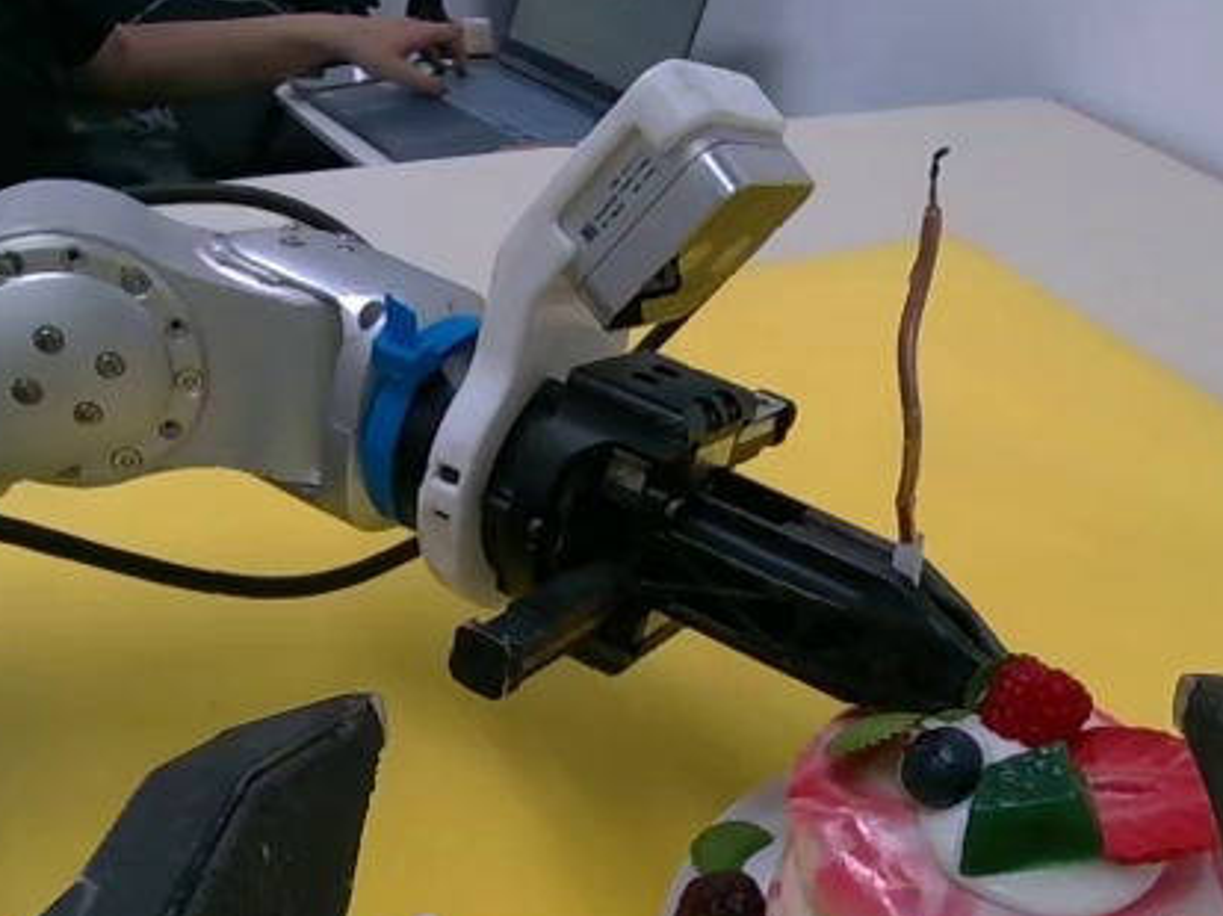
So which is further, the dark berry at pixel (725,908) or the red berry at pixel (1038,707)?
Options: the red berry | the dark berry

the dark berry

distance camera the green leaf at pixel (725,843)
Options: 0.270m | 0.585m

0.270m

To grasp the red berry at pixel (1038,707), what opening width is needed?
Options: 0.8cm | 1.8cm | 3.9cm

1.8cm

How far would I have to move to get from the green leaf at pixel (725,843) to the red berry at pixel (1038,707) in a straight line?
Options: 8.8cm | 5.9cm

8.8cm

